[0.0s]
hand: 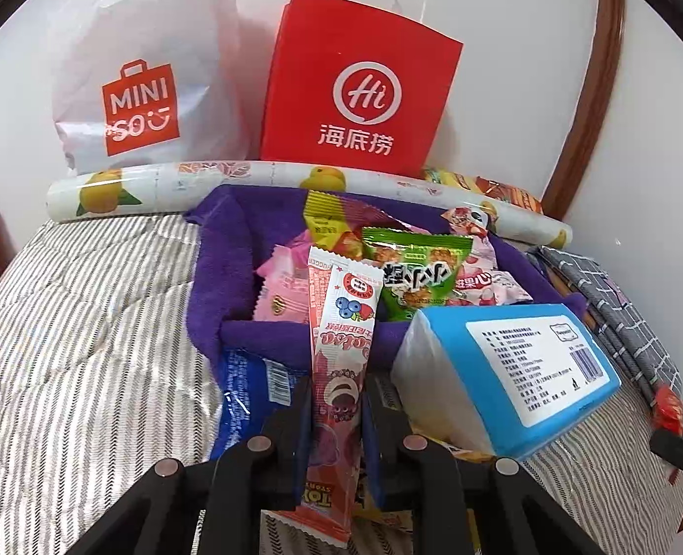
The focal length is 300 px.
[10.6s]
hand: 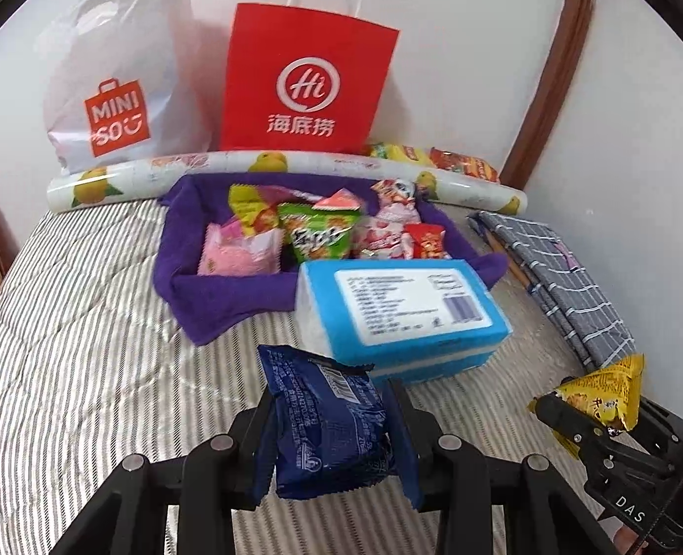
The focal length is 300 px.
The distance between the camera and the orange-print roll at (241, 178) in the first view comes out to 11 inches.
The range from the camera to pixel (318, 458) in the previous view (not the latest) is 4 inches.
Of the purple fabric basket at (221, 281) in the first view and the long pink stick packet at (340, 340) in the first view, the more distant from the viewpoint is the purple fabric basket.
